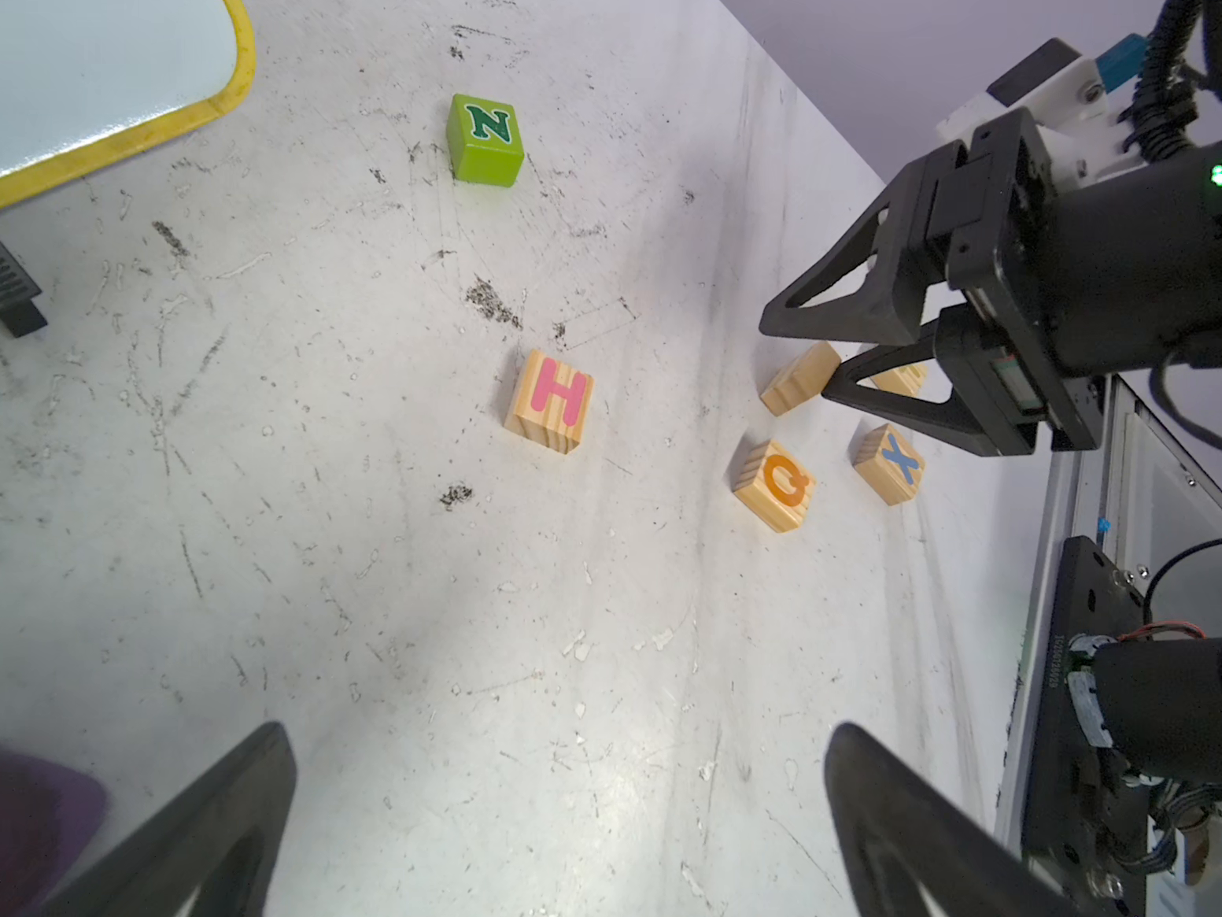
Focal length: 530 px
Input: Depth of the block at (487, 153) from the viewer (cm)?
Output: 23.8 cm
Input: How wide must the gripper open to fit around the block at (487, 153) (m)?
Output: 0.034 m
